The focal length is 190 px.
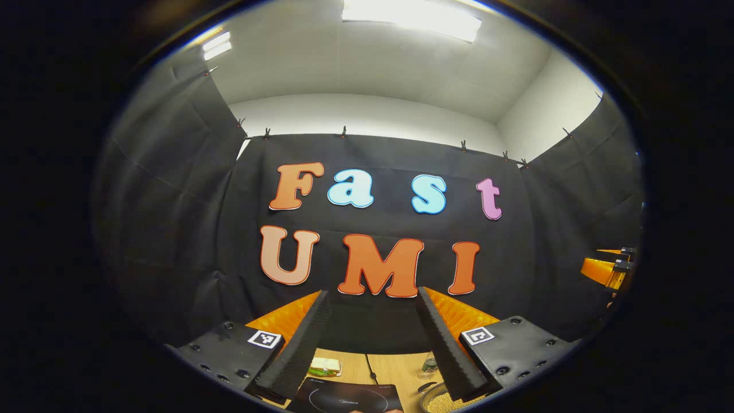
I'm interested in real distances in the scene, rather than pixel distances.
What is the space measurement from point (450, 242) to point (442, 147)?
710mm

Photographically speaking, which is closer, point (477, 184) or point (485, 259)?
point (485, 259)

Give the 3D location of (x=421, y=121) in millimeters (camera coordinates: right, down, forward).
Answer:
(681, -1245, 1976)

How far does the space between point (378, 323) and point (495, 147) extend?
2529 mm

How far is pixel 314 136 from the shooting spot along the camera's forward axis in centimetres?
112.0

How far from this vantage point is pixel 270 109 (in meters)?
1.901

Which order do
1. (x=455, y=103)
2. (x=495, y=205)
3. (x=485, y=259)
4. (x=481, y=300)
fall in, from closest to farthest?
1. (x=481, y=300)
2. (x=485, y=259)
3. (x=495, y=205)
4. (x=455, y=103)

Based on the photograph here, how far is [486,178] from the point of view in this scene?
0.970m

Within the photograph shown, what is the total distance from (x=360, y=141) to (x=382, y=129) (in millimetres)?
1009

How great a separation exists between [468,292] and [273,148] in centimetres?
147.4

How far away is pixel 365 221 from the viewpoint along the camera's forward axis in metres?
0.856

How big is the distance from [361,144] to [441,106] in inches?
73.30

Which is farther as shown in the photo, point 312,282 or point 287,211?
point 287,211

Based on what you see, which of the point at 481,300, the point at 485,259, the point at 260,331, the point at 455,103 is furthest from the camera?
the point at 455,103

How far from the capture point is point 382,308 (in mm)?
702

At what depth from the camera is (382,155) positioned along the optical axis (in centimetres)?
104.1

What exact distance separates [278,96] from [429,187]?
2.595 meters

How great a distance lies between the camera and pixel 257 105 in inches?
74.79

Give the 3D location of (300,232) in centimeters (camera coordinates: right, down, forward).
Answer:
(-31.4, 12.4, 81.4)

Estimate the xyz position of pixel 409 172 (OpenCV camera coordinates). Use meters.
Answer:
(0.235, -0.232, 0.977)

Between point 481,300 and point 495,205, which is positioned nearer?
point 481,300

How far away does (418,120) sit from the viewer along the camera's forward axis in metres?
1.977

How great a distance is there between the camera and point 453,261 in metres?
0.762
